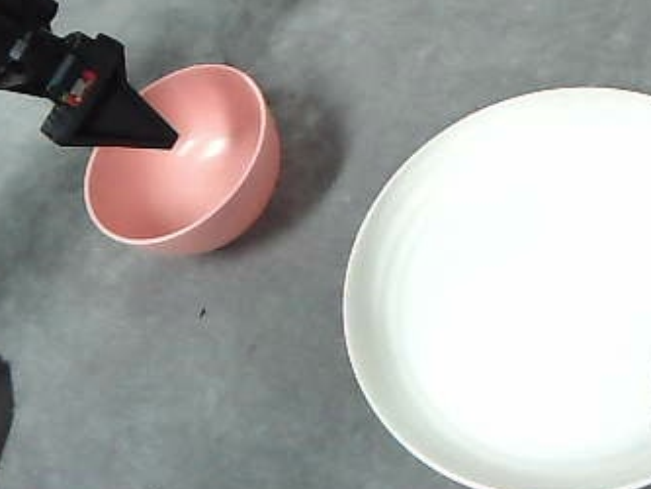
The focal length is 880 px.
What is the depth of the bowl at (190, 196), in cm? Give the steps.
Physical size ~ 11.3 cm
Edges: (126, 243), (257, 85)
Size in pixels = sqrt((257 - 126)**2 + (243 - 85)**2) = 205 px
Distance = focal length * physical size / size in pixels = 880 * 11.3 / 205 = 48.5 cm
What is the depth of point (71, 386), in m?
0.50
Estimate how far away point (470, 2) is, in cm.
53.4
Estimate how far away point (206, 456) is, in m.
0.45
